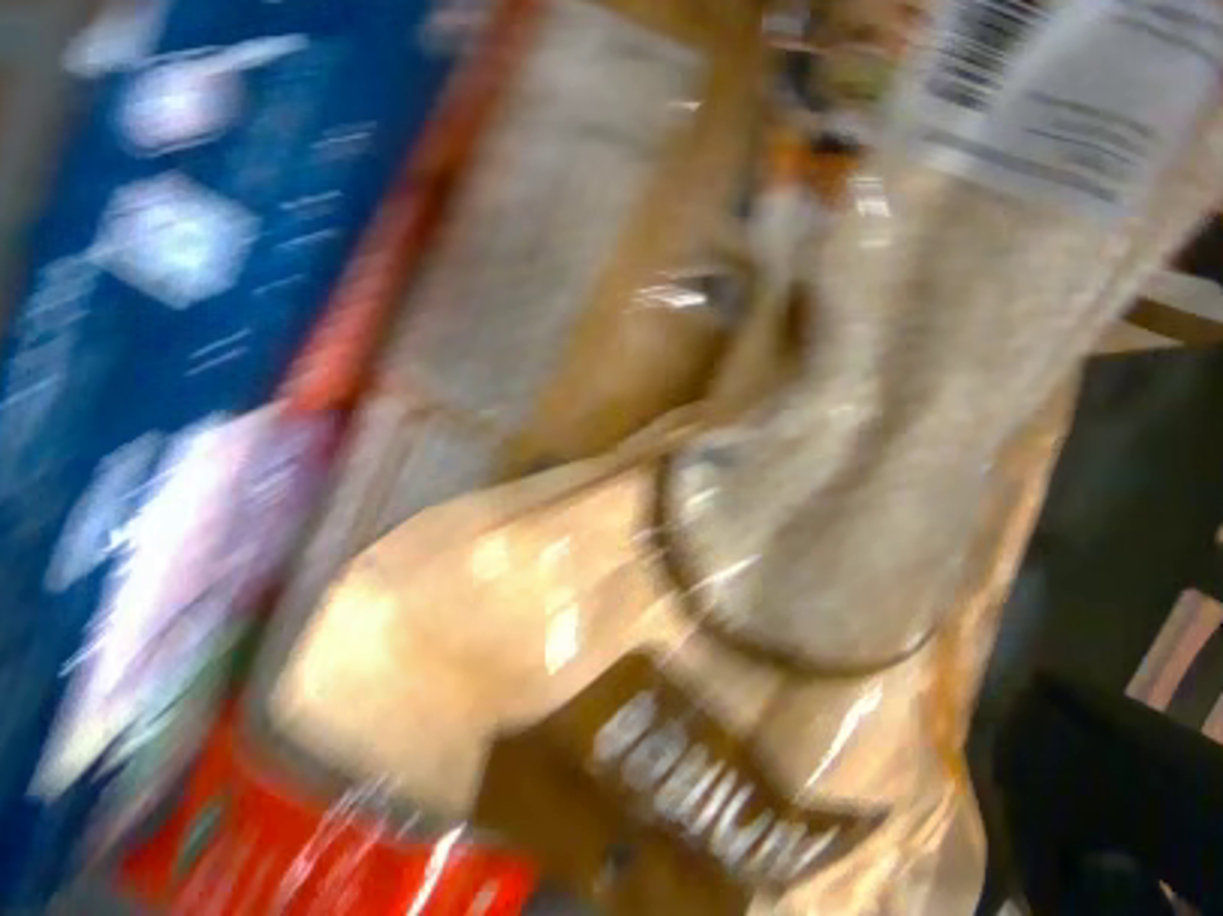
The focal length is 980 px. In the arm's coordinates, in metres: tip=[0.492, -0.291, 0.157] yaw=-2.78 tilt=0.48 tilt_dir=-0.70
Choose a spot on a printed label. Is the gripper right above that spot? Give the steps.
Printed label: pixel (1067, 73)
Where the gripper would land: (637, 535)
Offset right in the image ≈ 0.073 m
Offset up in the image ≈ 0.083 m
Image right, in the arm's axes = (cos(yaw), sin(yaw)) = (cos(-2.78), sin(-2.78)) = (-0.935, -0.354)
Image up, in the arm's axes = (-sin(yaw), cos(yaw)) = (0.354, -0.935)
Move = offset right × image right + offset up × image up = 0.073 × (-0.935, -0.354) + 0.083 × (0.354, -0.935) = (-0.039, -0.103) m
Goal = tip + move = (0.492, -0.291) + (-0.039, -0.103) = (0.453, -0.394) m
Distance to move = √((-0.039)² + (-0.103)²) = 0.110 m
Lined up (within 0.02 m)? 0.110 ≥ 0.02, so no
